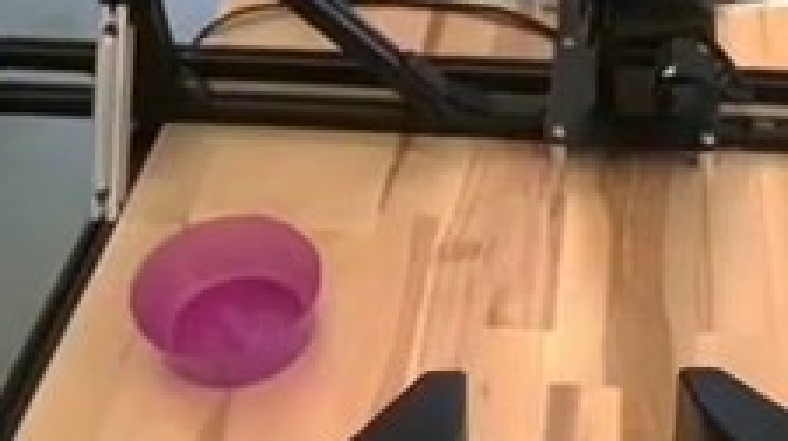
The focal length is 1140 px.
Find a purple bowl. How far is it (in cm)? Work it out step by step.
Position in the image: (225, 288)
Endpoints: (131, 301), (316, 301)
Span in pixels = 316 - 131 = 185 px
Actual span: about 11.8 cm
Depth = focal length * actual span / span in pixels = 1140 * 11.8 / 185 = 72.7 cm
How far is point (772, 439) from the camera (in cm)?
8.7
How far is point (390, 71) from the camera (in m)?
0.843
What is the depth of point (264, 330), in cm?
74.3
